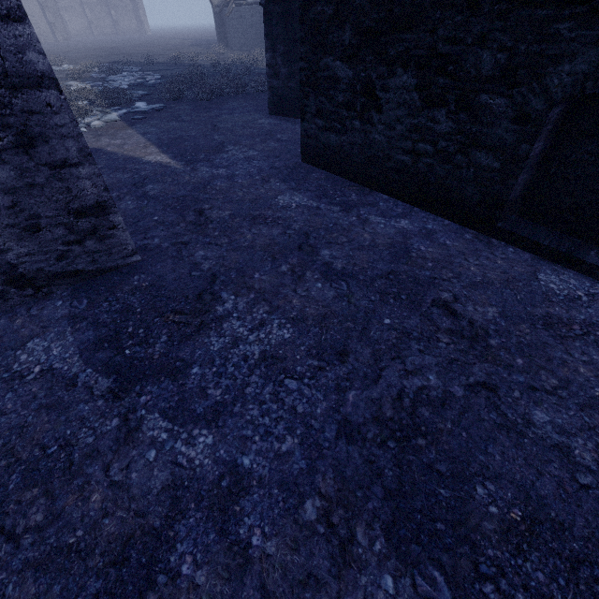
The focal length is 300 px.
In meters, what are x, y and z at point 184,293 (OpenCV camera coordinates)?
(-1.12, -0.06, 2.92)

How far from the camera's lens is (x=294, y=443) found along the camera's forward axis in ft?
6.14

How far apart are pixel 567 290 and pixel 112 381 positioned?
13.2ft

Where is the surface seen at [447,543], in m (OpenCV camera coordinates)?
(0.74, 1.22, 1.50)

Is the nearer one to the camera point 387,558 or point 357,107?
point 387,558

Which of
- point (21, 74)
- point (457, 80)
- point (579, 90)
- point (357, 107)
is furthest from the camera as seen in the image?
point (357, 107)

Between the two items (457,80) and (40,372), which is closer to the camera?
(40,372)

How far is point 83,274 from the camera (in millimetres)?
3051

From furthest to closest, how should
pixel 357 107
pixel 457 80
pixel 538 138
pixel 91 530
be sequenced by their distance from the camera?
pixel 357 107 → pixel 457 80 → pixel 538 138 → pixel 91 530

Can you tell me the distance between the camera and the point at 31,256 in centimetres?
270

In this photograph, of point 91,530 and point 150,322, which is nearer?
point 91,530

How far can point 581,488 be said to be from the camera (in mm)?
1662

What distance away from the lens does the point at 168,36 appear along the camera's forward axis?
5131 centimetres

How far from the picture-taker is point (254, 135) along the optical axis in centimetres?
684

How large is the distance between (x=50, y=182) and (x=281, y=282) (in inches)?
83.6

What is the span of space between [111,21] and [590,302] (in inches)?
3423

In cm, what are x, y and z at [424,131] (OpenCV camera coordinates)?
(148, -199, 355)

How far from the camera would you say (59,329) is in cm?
261

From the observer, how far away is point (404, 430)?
6.27 feet

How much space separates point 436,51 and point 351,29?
1.24 m

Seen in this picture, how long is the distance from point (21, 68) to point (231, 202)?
97.2 inches

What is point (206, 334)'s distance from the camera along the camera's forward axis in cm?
253

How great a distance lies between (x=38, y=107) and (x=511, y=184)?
4.24 metres
